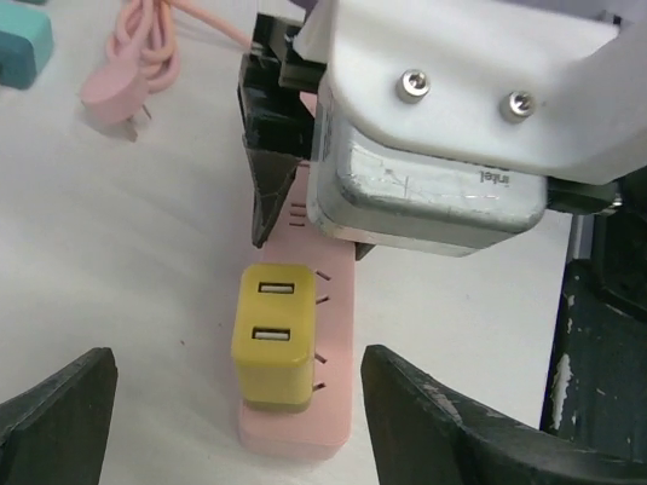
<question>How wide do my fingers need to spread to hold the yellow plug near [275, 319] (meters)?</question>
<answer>About 0.026 meters.</answer>
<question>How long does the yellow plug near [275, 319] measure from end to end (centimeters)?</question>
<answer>About 5.3 centimeters.</answer>
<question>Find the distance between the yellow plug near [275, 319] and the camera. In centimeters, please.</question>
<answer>About 17.3 centimeters.</answer>
